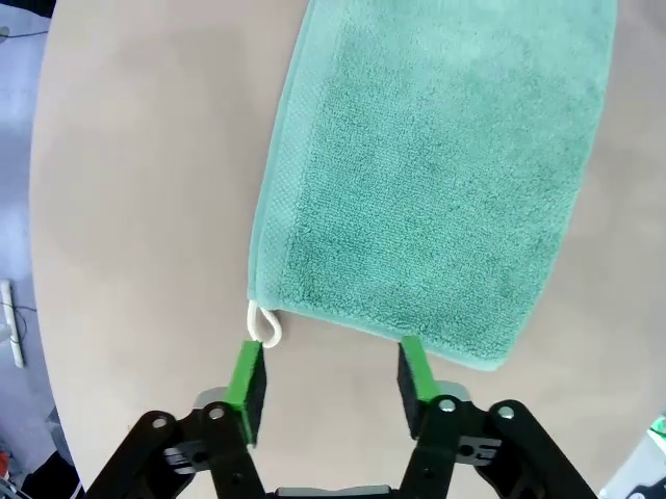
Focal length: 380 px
Operator: What's nearer the camera in this picture, the spot at pixel (150, 71) or the spot at pixel (32, 245)?
Robot: The nearer one is the spot at pixel (150, 71).
Operator: How far away does the spot at pixel (523, 296) sit from the point where this was shot? No need to be exact.
Robot: Its depth is about 9 in.
Operator: What's the z-distance of the spot at pixel (616, 322) from the camera? No need to be exact.
Robot: Looks like 9 in.
